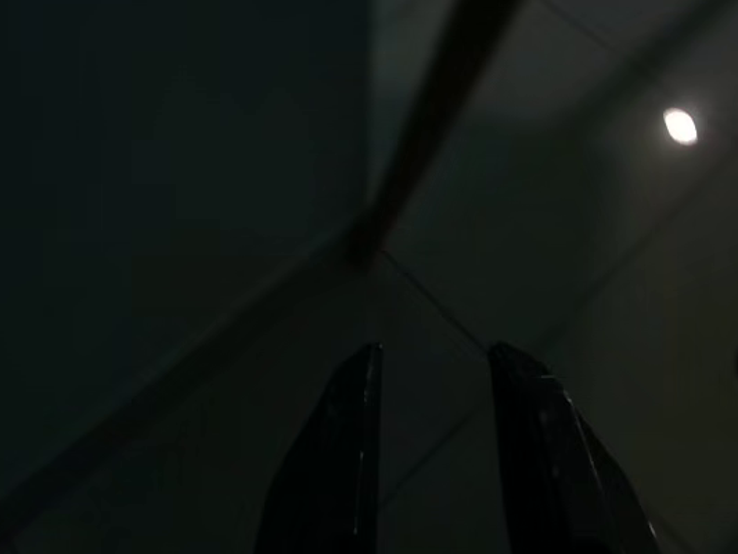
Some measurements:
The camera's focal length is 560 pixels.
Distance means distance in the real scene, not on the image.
distance pixel (641, 302) and pixel (388, 284) -> about 37.8 cm
Give an estimate of the distance between pixel (591, 93) and pixel (519, 225). -> about 28.8 cm
Pixel (618, 270) or pixel (608, 79): which one is nearer the camera? -> pixel (618, 270)
Pixel (519, 225) is how far from the camera? -> about 84.8 cm
Which is closer to the camera if you compare pixel (641, 302) and pixel (591, 93)? -> pixel (641, 302)
Distance, pixel (618, 270) to pixel (593, 255)? -> about 4.3 cm
does pixel (388, 284) exceed 30 cm in distance from the camera
Yes or no? -> yes
